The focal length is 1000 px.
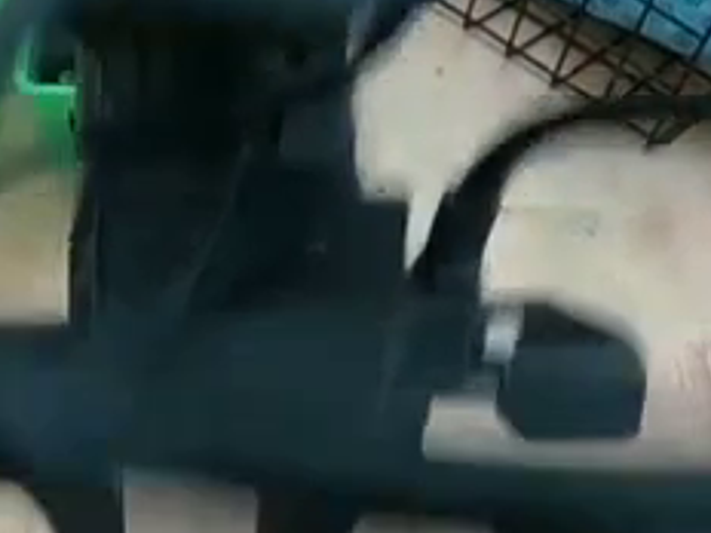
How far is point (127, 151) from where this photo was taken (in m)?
0.174

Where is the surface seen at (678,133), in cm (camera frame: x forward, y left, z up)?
(46.7, -13.3, 5.5)

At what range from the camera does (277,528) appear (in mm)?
228

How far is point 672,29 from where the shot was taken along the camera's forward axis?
467mm

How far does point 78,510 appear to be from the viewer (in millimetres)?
191

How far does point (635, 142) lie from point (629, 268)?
2.85 inches

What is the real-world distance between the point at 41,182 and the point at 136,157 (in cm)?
23.1

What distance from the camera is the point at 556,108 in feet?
1.468

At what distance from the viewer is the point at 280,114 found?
0.578 feet

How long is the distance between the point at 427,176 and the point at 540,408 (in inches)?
9.54

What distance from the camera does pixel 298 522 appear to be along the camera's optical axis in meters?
0.219

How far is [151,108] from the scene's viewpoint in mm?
172

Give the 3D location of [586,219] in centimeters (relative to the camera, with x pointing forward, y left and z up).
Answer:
(43.1, -8.9, 1.8)

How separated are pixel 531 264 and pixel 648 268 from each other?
4.6cm

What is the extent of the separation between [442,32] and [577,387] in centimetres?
32.2

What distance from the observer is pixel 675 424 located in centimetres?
37.2

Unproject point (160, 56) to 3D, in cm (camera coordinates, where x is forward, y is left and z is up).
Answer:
(16.9, 3.3, 3.6)
